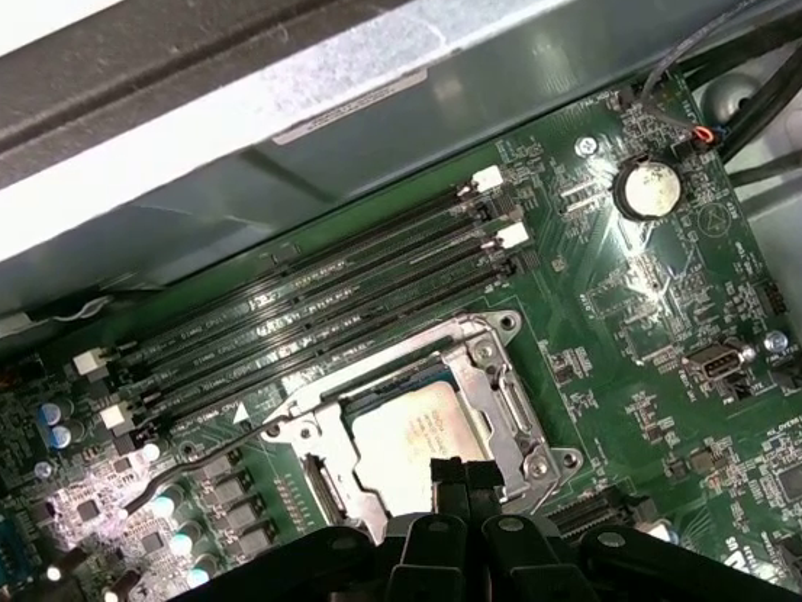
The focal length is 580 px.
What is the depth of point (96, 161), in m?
0.06
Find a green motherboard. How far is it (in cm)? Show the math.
Position in the image: (586, 232)
Edge pixels: (52, 345), (794, 343)
Size in the image = √((794 - 52)² + (345 - 343)²) = 742 px
Actual size ≈ 27.3 cm
Distance = focal length · actual size / size in the image = 580 · 27.3 / 742 = 21.3 cm
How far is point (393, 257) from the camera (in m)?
0.21
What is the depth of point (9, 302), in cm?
14.7
